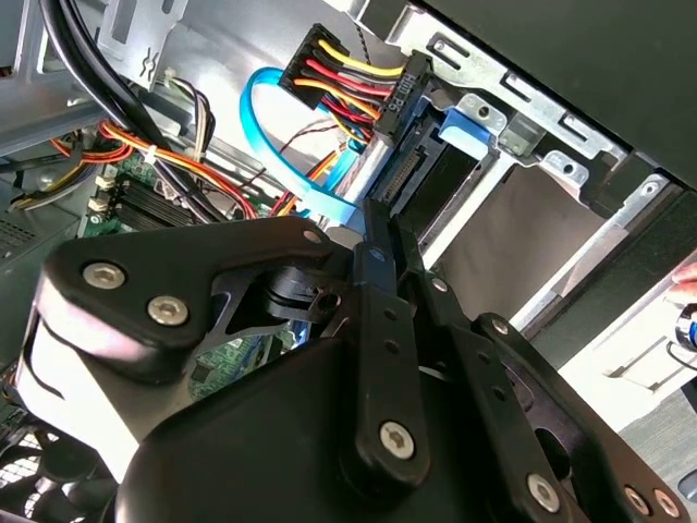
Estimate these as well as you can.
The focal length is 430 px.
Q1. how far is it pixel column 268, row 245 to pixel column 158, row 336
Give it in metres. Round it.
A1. 0.04 metres

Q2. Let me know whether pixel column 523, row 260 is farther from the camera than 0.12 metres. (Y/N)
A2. Y

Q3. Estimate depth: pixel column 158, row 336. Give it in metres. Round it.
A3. 0.07 metres

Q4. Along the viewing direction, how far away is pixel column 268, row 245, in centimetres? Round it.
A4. 10 centimetres

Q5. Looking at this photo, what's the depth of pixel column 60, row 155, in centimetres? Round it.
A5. 29 centimetres

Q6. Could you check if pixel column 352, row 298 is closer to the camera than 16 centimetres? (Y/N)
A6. Y

